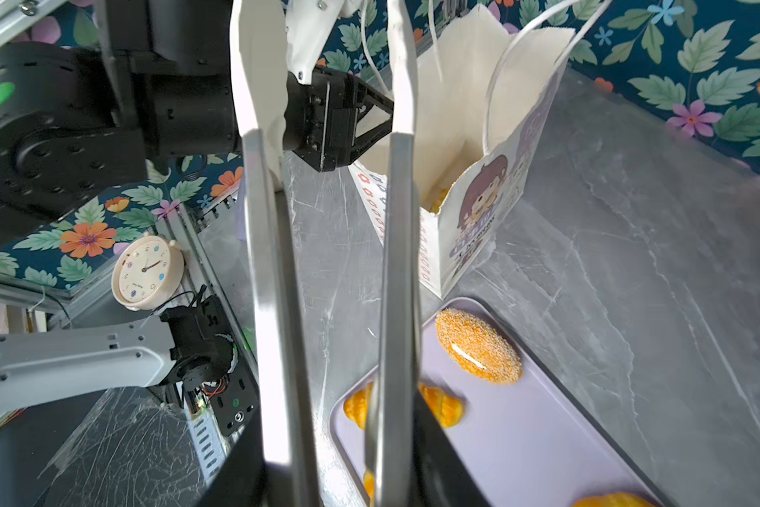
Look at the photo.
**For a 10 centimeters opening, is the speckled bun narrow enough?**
yes

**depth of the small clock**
around 60.9 centimeters

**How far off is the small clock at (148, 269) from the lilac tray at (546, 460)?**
around 65.5 centimeters

